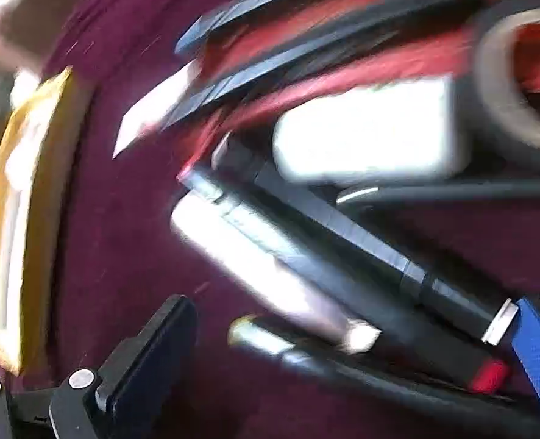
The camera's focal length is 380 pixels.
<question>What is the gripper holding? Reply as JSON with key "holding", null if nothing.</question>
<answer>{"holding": null}</answer>
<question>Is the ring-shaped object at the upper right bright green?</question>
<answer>No, it's black or dark grey.</answer>
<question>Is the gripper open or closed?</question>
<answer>Open</answer>
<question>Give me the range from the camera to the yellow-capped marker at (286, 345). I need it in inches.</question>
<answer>4.8</answer>
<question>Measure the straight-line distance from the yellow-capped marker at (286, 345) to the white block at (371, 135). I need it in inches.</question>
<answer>2.9</answer>
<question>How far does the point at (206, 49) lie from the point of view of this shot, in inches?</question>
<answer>6.3</answer>
